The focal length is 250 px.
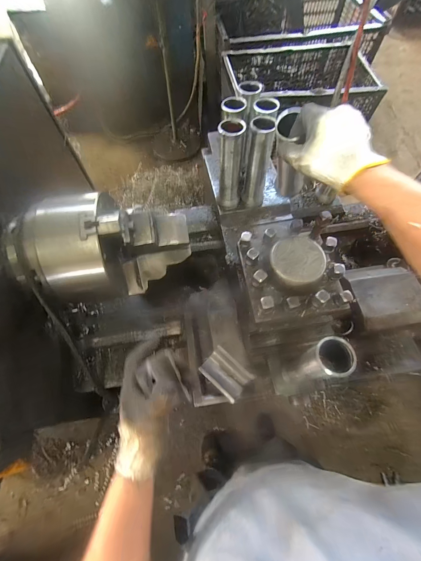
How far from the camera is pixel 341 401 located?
4.122 ft

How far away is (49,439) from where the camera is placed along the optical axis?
116.6cm

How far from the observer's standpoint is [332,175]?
332 millimetres

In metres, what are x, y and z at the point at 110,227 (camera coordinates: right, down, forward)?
(-0.161, -0.086, 0.404)

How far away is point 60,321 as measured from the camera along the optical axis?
0.47m

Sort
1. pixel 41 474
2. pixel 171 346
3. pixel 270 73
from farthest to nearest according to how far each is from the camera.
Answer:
pixel 270 73, pixel 41 474, pixel 171 346

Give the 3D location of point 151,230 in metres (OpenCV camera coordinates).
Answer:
(-0.103, -0.089, 0.441)

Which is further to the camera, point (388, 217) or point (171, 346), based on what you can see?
point (171, 346)

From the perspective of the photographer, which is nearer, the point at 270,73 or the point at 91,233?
the point at 91,233

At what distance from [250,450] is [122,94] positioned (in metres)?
2.58

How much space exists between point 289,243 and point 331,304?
0.12 meters

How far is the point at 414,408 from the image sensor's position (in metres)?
1.17

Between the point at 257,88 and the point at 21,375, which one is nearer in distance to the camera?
the point at 21,375

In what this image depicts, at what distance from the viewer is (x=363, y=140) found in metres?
0.32

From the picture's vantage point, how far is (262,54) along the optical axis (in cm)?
162.4

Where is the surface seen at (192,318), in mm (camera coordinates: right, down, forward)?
(-42, 86, 568)

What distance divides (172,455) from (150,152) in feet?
6.74

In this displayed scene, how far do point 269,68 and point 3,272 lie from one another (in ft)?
6.66

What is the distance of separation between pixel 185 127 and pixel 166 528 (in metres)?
2.51

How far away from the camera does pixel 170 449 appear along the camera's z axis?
1190 millimetres

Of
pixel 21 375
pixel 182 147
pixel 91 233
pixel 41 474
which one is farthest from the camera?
pixel 182 147

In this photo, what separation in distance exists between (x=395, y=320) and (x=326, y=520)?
349 mm

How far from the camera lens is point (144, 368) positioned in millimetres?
349
